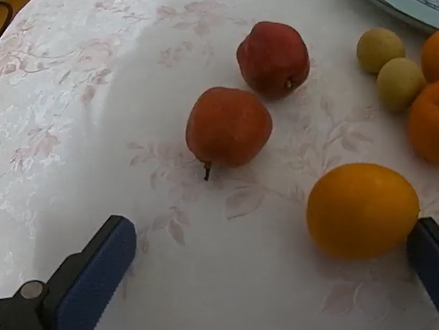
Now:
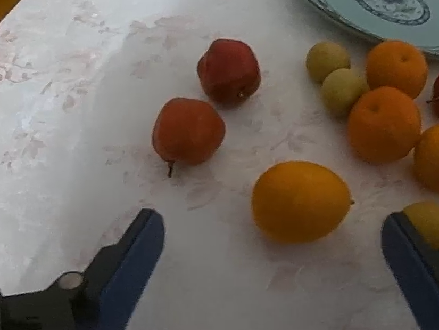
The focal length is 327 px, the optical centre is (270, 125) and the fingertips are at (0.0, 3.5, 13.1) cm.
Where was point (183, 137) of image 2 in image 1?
[223, 134]
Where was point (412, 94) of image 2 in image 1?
out of view
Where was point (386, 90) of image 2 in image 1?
out of view
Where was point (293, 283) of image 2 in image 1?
[351, 304]
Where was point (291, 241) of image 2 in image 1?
[354, 257]
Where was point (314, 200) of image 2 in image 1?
[385, 208]
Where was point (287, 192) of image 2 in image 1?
[354, 199]
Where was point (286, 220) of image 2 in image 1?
[348, 231]
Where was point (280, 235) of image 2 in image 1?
[342, 252]
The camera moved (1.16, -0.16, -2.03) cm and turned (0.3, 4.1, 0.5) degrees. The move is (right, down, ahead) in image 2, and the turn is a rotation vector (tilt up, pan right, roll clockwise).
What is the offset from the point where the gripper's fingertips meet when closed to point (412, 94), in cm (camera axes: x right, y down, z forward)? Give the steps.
Same point in image 1: out of view, so can't triangulate
Estimated depth ≈ 16.1 cm
Right of the camera ≈ 7.5 cm
Down from the camera ≈ -1.6 cm
From the fingertips = (right, down, depth) - fingertips = (7.5, -1.6, 16.1) - (0.0, 3.5, 13.1) = (7.5, -5.1, 3.0) cm
Between the fingers? no
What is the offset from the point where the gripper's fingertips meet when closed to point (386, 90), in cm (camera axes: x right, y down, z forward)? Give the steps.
Same point in image 1: out of view, so can't triangulate
Estimated depth ≈ 14.4 cm
Right of the camera ≈ 5.4 cm
Down from the camera ≈ -1.6 cm
From the fingertips = (right, down, depth) - fingertips = (5.4, -1.6, 14.4) - (0.0, 3.5, 13.1) = (5.4, -5.1, 1.3) cm
Between the fingers? no
